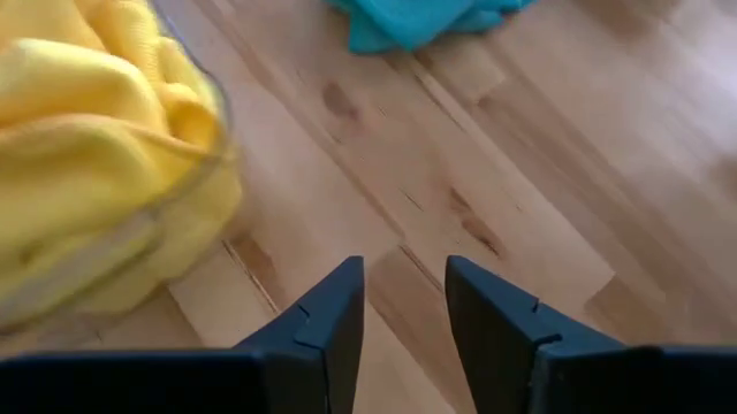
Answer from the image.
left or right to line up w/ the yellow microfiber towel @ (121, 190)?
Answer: Left
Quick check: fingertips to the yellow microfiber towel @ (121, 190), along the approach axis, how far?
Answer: About 3.6 cm
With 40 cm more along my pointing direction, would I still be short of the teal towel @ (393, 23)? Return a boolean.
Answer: False
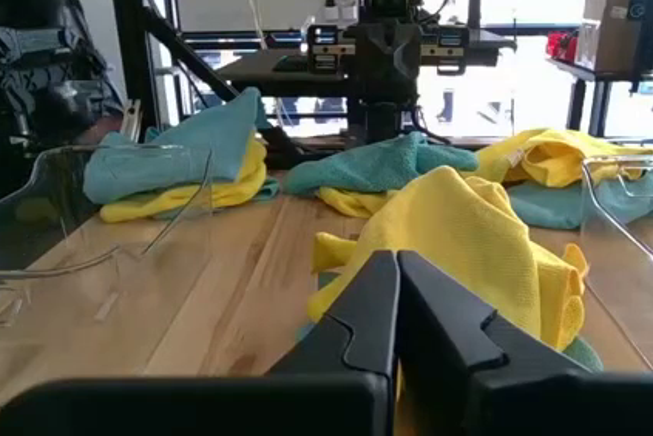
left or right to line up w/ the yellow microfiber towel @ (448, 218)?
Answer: Right
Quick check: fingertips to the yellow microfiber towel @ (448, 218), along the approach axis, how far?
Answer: About 22.2 cm
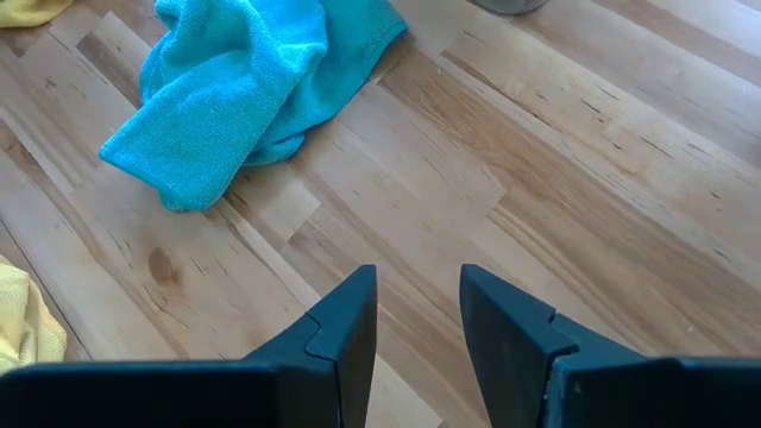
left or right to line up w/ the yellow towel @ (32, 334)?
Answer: Left
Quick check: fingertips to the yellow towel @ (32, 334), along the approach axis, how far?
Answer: About 11.8 cm
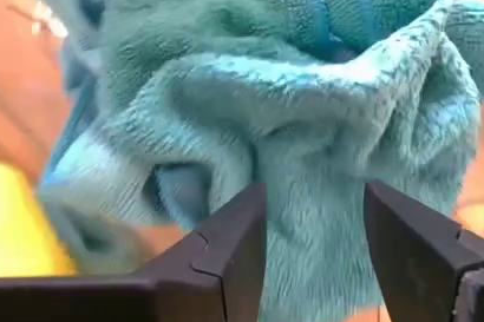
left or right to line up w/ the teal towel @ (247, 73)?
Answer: Left
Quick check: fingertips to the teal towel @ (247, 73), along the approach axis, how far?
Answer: About 2.5 cm
